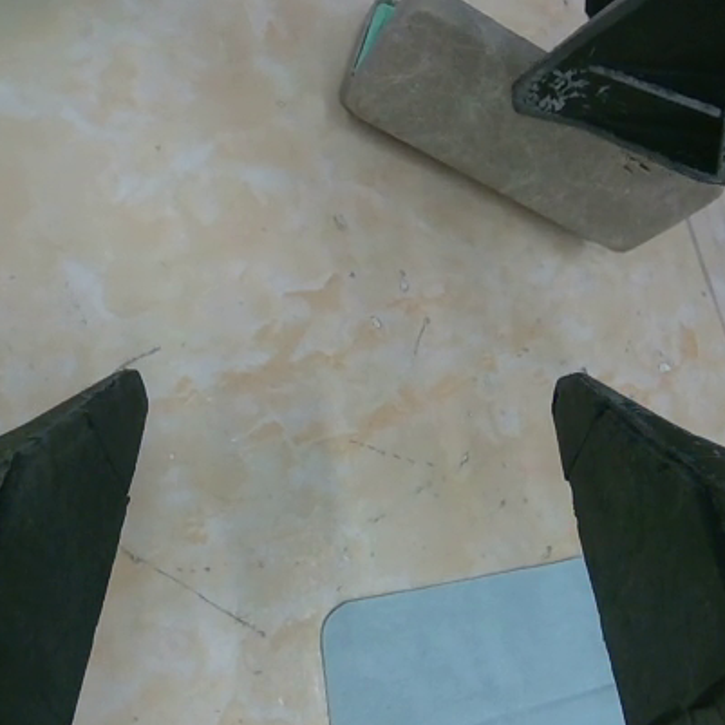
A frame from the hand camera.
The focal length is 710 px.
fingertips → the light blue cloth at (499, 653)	0.18 m
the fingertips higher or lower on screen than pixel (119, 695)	higher
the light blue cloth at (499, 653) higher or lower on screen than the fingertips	lower
